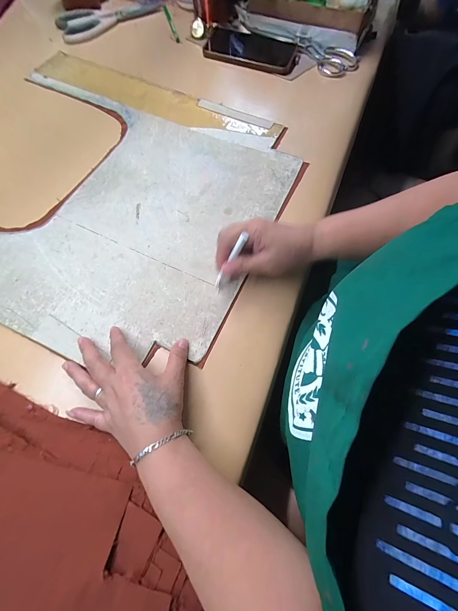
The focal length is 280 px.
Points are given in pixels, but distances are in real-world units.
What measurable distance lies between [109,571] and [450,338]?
0.30 m

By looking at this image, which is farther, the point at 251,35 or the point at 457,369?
the point at 251,35

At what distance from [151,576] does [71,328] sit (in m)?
0.25

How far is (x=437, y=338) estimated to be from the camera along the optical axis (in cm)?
15.0

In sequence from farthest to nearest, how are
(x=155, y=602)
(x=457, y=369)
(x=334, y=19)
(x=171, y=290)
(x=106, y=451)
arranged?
(x=334, y=19) > (x=171, y=290) > (x=106, y=451) > (x=155, y=602) > (x=457, y=369)

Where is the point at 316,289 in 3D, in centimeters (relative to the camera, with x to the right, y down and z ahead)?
(13.8, -2.5, 43.9)

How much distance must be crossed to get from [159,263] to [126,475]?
0.772 ft

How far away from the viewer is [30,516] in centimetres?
23.4

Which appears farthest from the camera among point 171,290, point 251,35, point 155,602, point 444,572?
point 251,35

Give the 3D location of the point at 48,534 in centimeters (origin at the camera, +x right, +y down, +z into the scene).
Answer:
(-14.8, 18.8, 22.8)

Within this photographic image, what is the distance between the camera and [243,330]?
32.3cm

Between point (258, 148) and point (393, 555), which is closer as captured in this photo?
point (393, 555)

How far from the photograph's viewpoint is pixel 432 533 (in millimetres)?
116

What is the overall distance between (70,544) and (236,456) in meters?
0.15

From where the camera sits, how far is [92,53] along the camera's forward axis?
1.757 feet

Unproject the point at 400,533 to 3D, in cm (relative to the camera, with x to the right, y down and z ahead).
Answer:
(7.6, 10.0, 12.2)

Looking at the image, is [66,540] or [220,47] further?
[220,47]

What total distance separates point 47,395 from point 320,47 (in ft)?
2.39

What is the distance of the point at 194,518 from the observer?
0.672ft

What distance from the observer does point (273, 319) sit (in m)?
0.33

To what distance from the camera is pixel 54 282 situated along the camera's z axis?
1.122ft

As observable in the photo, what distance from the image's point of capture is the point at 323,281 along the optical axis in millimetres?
438

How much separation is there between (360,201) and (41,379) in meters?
0.80
